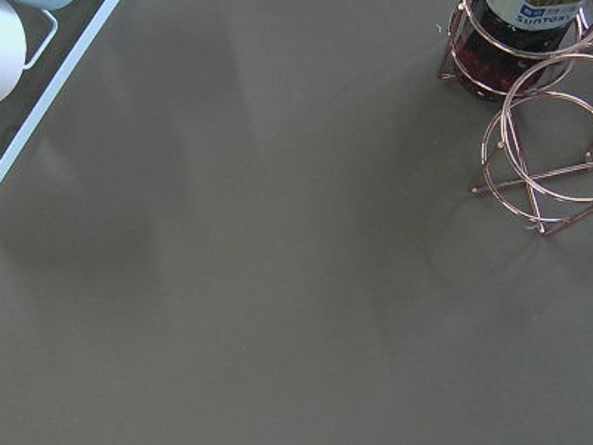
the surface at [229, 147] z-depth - 51.9 centimeters
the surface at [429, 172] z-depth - 50.4 centimeters
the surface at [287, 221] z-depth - 50.5 centimeters
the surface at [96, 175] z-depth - 52.3 centimeters
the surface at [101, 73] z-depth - 53.9 centimeters
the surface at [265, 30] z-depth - 53.6 centimeters
